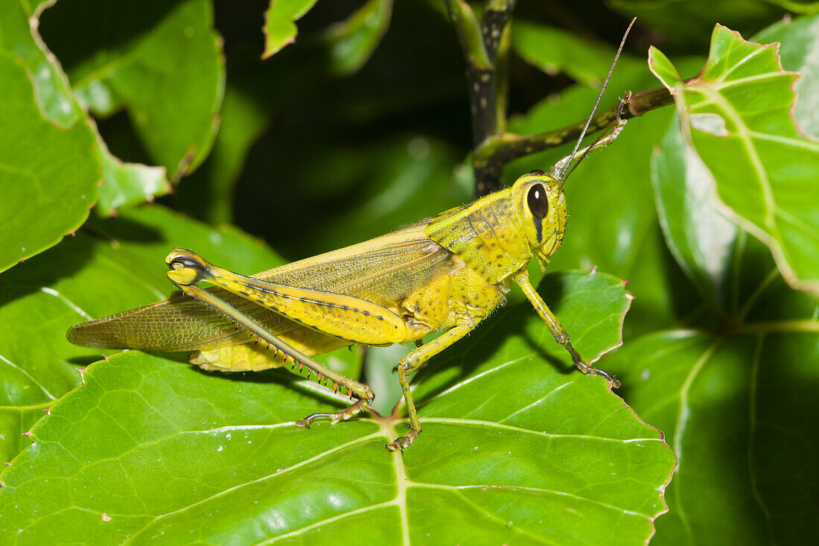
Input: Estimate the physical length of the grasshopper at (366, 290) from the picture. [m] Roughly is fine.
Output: 0.06
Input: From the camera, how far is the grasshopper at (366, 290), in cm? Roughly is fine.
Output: 11
